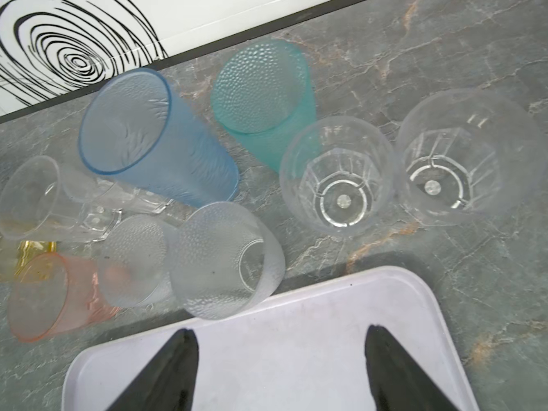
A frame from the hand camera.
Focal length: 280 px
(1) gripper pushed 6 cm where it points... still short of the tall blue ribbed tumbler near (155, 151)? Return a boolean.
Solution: True
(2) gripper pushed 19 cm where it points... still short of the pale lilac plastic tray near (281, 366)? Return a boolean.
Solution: False
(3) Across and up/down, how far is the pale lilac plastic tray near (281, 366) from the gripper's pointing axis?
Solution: 0.4 cm to the right; 16.3 cm down
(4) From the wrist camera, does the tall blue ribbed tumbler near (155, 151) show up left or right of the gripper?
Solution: left
